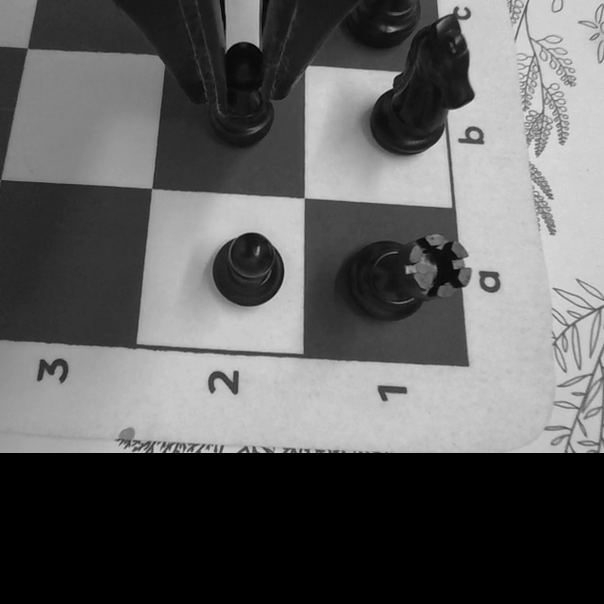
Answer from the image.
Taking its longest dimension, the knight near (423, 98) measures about 0.031 metres.
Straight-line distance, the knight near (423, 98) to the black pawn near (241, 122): 0.041 metres.
